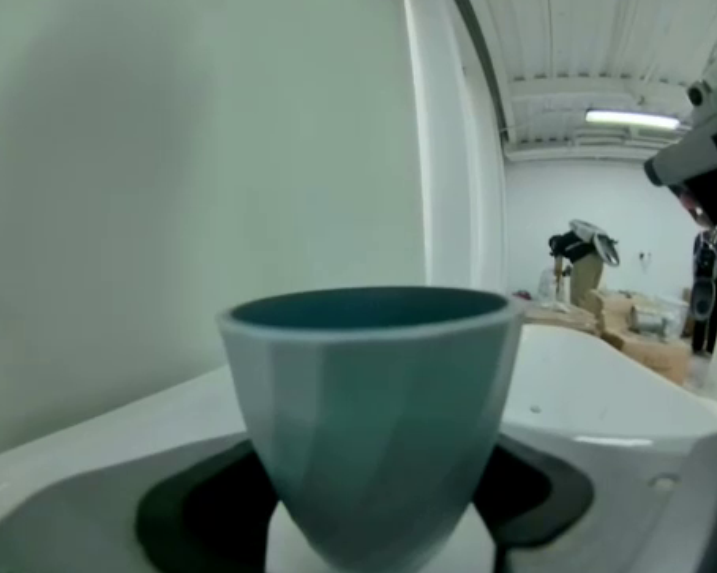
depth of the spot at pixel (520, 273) 371.4 cm
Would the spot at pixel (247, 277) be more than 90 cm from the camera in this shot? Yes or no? no
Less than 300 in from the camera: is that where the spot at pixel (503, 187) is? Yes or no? yes
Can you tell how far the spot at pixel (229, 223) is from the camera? 39.5 cm
